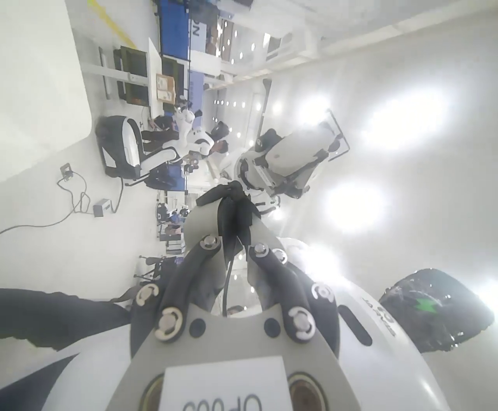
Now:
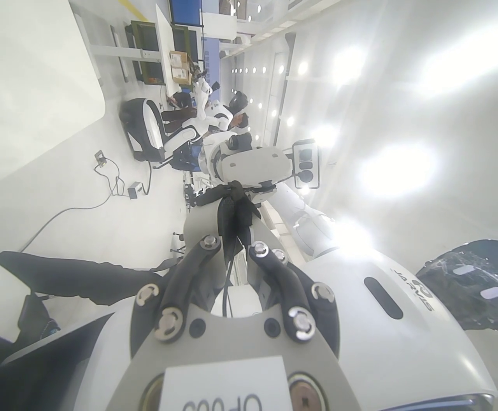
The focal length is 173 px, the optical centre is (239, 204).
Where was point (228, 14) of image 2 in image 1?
[213, 54]
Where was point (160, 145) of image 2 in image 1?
[136, 163]
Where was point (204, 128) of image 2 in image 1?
[185, 151]
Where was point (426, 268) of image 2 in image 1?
[387, 294]
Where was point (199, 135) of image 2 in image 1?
[179, 157]
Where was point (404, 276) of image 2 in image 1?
[370, 303]
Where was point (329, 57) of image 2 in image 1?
[299, 103]
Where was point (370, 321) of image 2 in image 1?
[345, 349]
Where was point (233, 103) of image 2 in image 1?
[215, 131]
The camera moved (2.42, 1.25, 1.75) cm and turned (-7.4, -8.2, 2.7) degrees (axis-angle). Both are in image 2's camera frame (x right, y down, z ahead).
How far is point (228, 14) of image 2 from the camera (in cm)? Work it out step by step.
Match in image 1: (213, 54)
Lens distortion: small
Without the rotation = (213, 54) rotated by (7.4, 8.2, -2.7) degrees = (228, 14)
Shift in x = 228 - 228 = 0 px, too small to triangulate
Estimated depth ≈ 482.7 cm
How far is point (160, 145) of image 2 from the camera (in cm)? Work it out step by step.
Match in image 1: (136, 163)
Lens distortion: small
Without the rotation = (136, 163) rotated by (7.4, 8.2, -2.7) degrees = (162, 147)
Shift in x = 162 - 160 = 2 px, too small to triangulate
Estimated depth ≈ 211.0 cm
